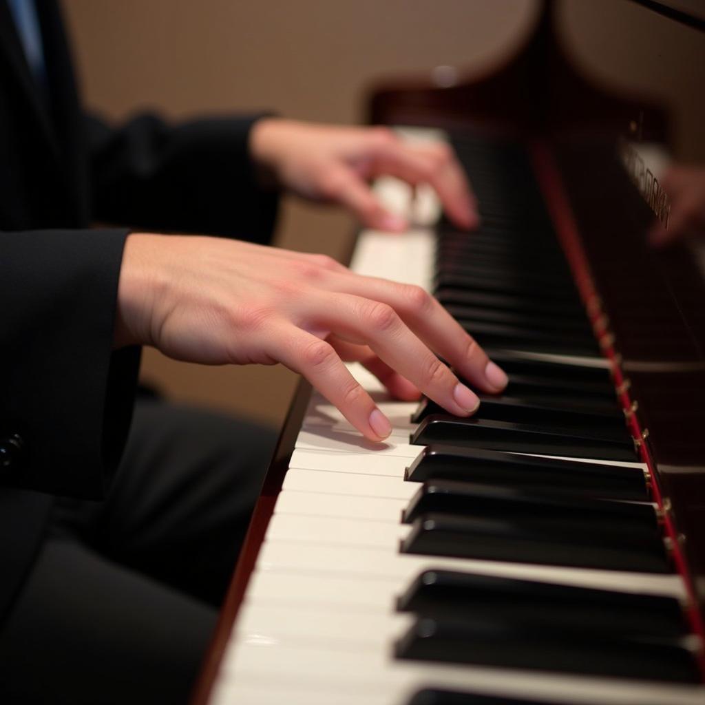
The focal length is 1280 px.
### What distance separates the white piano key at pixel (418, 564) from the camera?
Maybe 43.5 cm.

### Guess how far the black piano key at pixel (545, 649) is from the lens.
It's about 40.3 cm away.

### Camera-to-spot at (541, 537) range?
I'd say 44.7 cm.

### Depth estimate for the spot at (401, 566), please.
Roughly 43.4 cm.

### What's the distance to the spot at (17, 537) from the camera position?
Roughly 55.9 cm.

